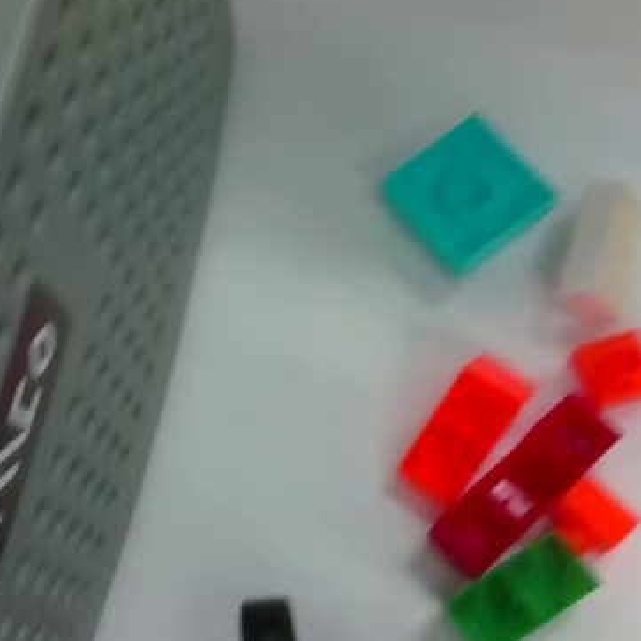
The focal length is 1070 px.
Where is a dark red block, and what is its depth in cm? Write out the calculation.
Pixel: (500, 509)
Edges: (448, 559), (594, 413)
Size in pixels = √((594 - 448)² + (559 - 413)²) = 206 px
Actual size ≈ 5.0 cm
Depth = focal length × actual size / size in pixels = 1070 × 5.0 / 206 = 26.0 cm
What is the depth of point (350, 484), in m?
0.269
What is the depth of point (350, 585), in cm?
26.2
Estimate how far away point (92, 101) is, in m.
0.181
